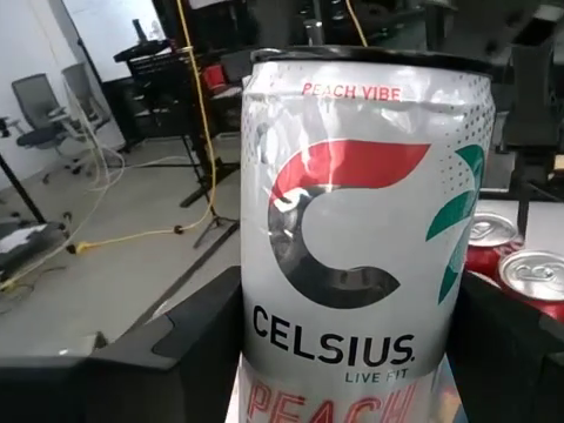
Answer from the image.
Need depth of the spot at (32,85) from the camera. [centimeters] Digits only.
353.4
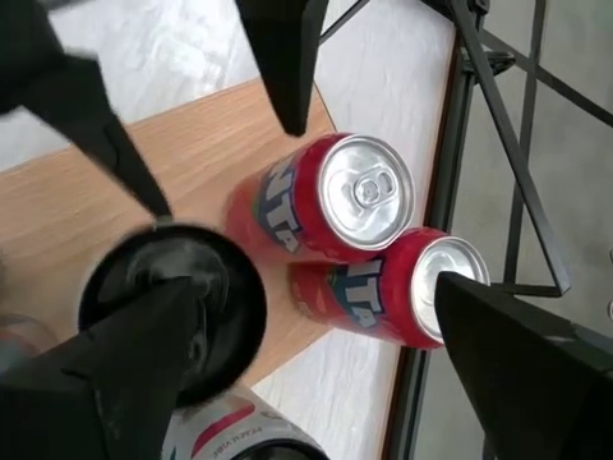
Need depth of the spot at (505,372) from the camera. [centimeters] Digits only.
8.6
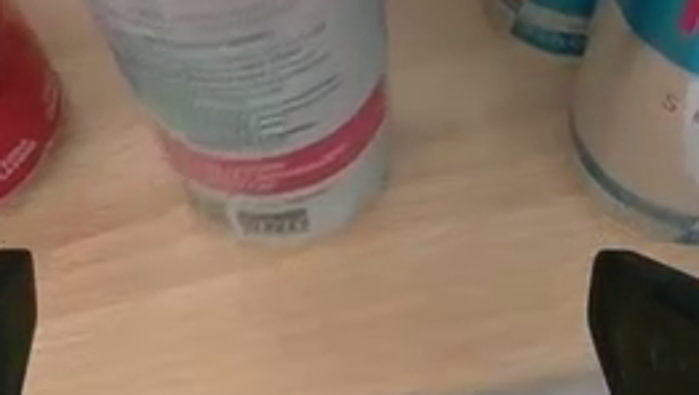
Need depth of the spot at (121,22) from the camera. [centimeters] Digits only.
13.6
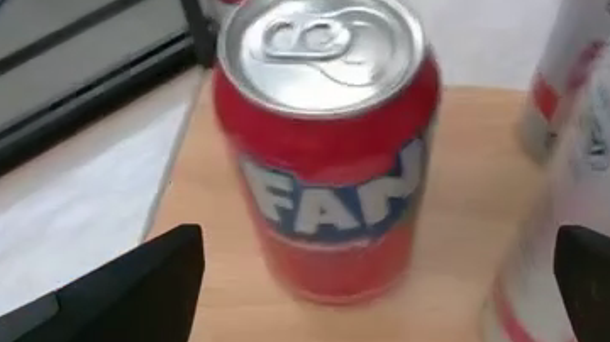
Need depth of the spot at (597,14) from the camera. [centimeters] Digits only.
19.0
